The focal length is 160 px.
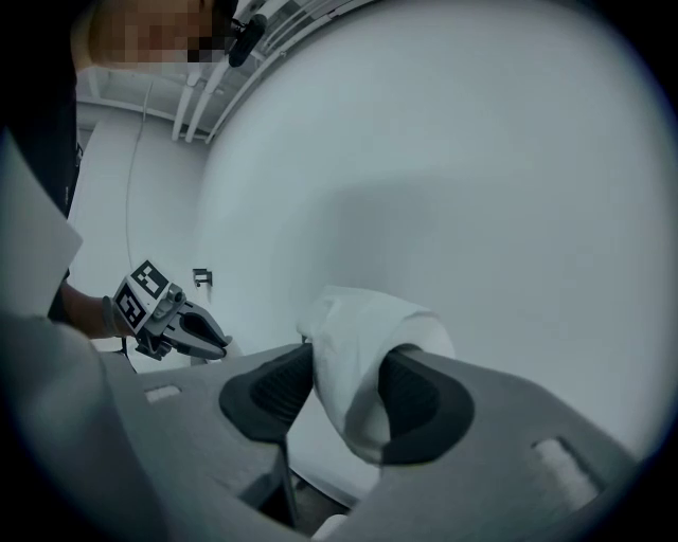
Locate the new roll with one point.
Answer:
[360,319]

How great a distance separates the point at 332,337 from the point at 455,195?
27.5cm

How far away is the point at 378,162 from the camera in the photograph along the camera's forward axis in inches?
10.89

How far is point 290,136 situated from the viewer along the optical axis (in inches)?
16.13

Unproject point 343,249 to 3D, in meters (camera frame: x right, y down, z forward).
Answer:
(0.008, -0.036, 0.322)

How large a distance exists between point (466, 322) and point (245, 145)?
0.99 metres

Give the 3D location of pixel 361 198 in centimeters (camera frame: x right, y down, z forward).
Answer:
(4.3, -13.4, 29.8)

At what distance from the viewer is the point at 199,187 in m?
1.02

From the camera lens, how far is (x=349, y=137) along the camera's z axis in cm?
30.7

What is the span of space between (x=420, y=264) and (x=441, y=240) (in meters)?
0.05

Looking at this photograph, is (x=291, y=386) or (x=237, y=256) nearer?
(x=291, y=386)

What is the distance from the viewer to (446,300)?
22.0 centimetres

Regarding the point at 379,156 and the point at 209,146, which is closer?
the point at 379,156

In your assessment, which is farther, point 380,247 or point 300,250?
point 300,250

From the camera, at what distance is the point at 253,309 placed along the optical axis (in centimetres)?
49.8

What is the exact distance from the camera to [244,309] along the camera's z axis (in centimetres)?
53.4

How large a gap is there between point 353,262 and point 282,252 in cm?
21.2

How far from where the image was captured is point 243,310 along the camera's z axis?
0.54 meters
